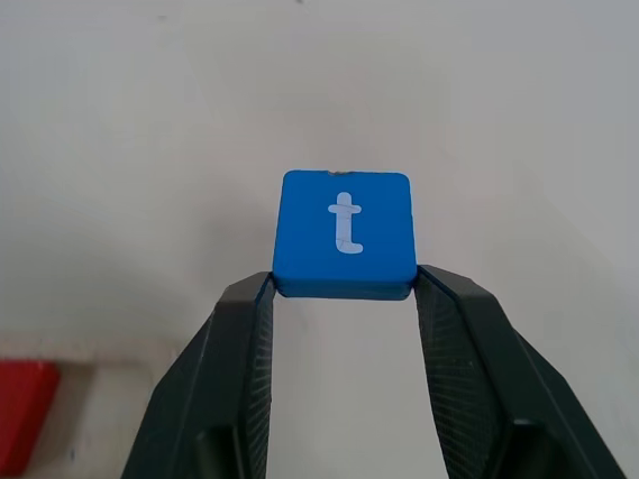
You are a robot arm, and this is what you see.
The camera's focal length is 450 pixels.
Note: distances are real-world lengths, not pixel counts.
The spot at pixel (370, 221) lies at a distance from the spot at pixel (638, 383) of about 4.1 in.
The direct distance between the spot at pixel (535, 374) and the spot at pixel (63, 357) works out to 6.0 in.
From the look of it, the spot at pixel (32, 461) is 5.5 in from the camera.
